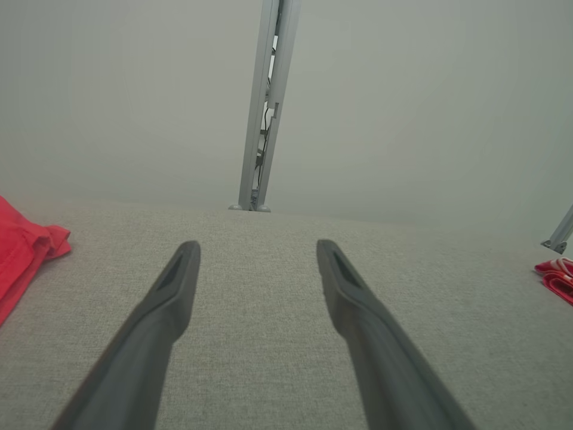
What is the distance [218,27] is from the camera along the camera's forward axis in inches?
22.54

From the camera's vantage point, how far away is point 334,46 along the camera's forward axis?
0.64 meters

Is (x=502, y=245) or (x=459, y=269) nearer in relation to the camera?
(x=459, y=269)

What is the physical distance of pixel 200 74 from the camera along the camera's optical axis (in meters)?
0.60

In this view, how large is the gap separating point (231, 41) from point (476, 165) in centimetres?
71.0

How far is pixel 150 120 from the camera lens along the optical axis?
62.7 centimetres

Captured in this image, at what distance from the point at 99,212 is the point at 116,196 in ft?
1.19

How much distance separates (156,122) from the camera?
2.069 ft

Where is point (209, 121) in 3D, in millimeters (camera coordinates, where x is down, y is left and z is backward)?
(-211, 175, -653)

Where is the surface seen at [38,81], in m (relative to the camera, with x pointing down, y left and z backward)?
(-0.274, 0.508, -0.548)

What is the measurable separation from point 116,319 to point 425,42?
78.2 cm

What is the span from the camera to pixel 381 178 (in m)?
0.81

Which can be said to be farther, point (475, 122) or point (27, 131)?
point (475, 122)

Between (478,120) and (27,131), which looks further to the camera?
(478,120)

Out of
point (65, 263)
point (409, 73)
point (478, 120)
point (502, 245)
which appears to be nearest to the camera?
point (65, 263)

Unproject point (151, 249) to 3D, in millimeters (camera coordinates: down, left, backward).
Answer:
(38, 146, -313)

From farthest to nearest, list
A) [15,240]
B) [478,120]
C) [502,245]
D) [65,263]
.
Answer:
1. [478,120]
2. [502,245]
3. [65,263]
4. [15,240]

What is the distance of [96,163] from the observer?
2.124ft

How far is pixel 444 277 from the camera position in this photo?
14.76 inches

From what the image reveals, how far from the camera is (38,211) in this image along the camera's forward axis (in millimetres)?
347

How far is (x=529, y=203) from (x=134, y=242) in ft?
3.55

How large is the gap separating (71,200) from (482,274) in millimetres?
568
